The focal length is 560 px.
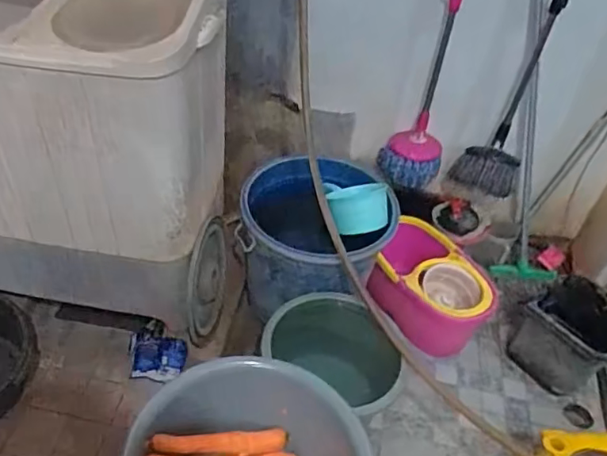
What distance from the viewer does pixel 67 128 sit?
1001 millimetres

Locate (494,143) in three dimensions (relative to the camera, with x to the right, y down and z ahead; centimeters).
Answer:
(57.6, -25.6, 178.7)

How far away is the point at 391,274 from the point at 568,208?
2.403 feet

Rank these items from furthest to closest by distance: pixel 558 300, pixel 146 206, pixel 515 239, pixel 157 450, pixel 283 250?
pixel 515 239, pixel 558 300, pixel 283 250, pixel 146 206, pixel 157 450

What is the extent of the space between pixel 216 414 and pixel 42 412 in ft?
2.97

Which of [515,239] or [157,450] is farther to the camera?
[515,239]

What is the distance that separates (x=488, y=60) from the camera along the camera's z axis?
1732 millimetres

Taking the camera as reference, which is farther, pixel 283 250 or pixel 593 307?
pixel 593 307

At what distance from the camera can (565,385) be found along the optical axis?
1.65 meters

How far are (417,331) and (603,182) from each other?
808mm

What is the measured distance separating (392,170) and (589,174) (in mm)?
634

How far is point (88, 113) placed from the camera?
0.98m

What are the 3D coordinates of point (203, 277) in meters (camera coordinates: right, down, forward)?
(-0.269, 0.132, 1.470)

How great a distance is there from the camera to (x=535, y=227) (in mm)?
2021

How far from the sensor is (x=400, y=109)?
192.2 centimetres

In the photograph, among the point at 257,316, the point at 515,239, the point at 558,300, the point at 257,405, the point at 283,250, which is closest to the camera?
the point at 257,405

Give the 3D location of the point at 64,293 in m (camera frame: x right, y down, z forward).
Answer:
(-0.633, 0.172, 1.422)

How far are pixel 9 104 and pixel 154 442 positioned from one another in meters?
0.67

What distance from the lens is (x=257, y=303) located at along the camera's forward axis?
1612 millimetres

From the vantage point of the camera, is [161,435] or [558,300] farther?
[558,300]

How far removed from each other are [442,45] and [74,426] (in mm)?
1513

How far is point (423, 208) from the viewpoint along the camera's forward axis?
1.94m

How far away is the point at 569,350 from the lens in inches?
63.30
